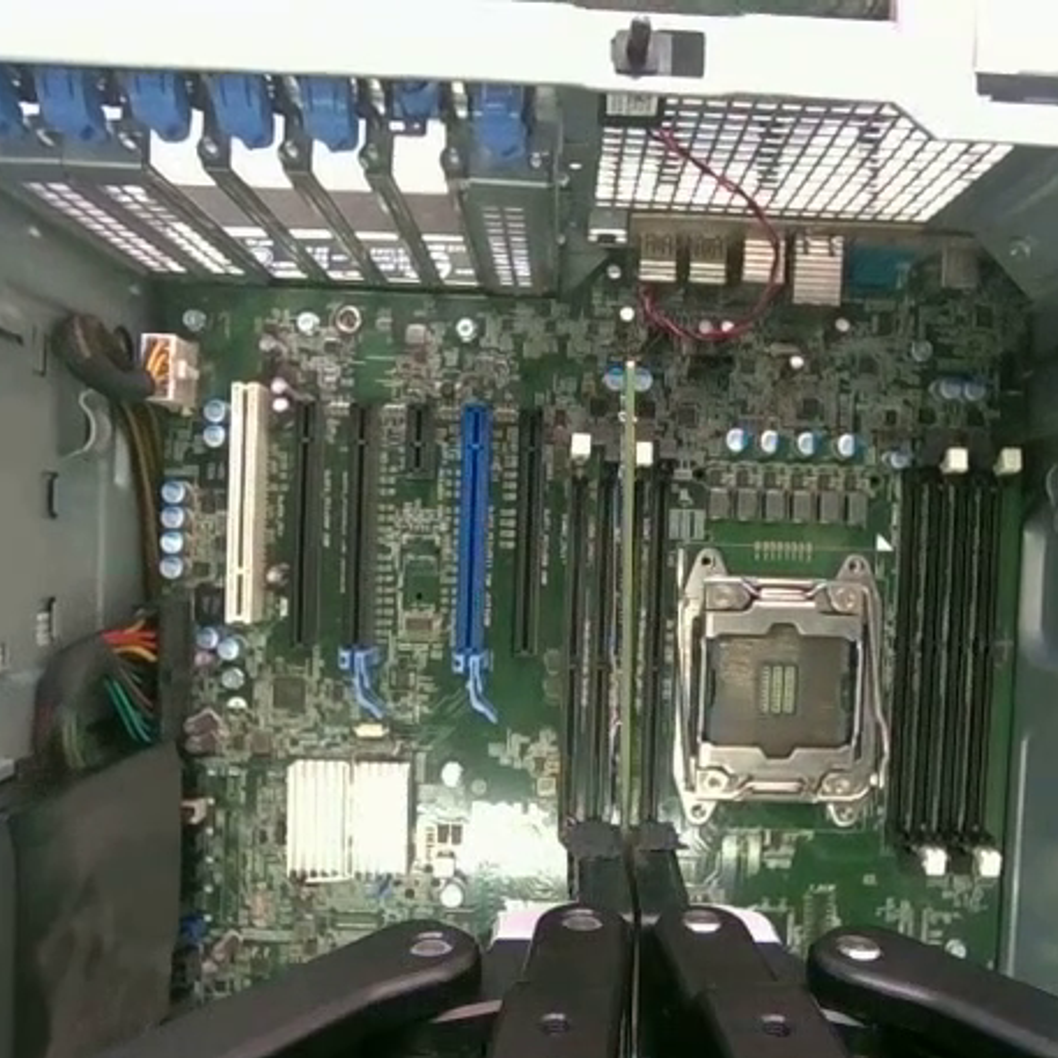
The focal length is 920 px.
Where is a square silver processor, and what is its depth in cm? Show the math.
Location: (779, 718)
Edges: (780, 798), (783, 578)
Span in pixels = sqrt((783 - 780)^2 + (798 - 578)^2) = 220 px
Real span ≈ 8.2 cm
Depth = focal length * real span / span in pixels = 920 * 8.2 / 220 = 34.3 cm
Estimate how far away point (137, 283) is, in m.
0.32
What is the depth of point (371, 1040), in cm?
9.1
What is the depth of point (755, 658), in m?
0.34
